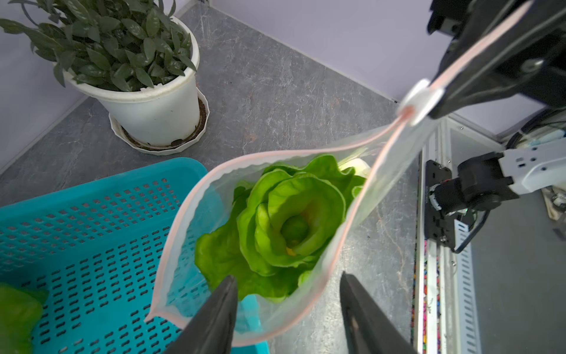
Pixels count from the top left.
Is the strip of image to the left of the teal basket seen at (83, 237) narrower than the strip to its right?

Yes.

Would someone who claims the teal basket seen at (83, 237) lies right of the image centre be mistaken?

Yes.

